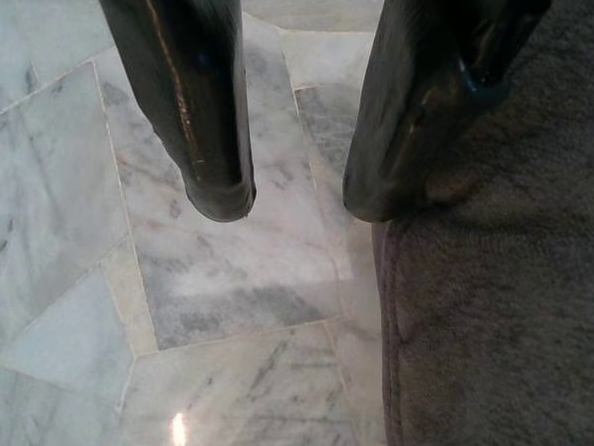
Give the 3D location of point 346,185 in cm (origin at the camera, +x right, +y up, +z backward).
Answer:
(1.1, 0.8, -8.9)

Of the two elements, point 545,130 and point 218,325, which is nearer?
point 545,130

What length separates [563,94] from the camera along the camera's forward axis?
0.075 m

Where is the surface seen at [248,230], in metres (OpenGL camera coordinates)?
(-0.079, -0.012, -0.635)

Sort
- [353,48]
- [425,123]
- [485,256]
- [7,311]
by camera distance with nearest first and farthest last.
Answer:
[425,123] < [485,256] < [353,48] < [7,311]

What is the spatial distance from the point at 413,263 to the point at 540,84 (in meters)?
0.046

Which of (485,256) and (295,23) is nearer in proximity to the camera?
(485,256)

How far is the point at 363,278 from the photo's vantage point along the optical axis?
0.614 meters

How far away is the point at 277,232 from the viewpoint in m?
0.629

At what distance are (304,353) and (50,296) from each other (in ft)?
1.504

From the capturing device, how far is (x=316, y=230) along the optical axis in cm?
62.2

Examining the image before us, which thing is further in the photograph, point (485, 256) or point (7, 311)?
point (7, 311)

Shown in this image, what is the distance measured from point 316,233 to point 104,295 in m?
0.381

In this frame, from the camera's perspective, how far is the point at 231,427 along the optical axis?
0.642 meters

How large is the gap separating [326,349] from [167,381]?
0.902 feet

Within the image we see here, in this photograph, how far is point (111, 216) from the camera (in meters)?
0.669

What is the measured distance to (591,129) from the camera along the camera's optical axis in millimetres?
72

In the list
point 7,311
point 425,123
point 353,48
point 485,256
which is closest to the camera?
point 425,123

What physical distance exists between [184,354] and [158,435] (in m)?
0.149

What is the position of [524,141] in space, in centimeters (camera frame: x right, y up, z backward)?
(4.5, 1.6, -7.7)

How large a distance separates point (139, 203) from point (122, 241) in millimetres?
71

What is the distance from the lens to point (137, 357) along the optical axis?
663 millimetres

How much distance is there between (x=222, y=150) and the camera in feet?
0.213
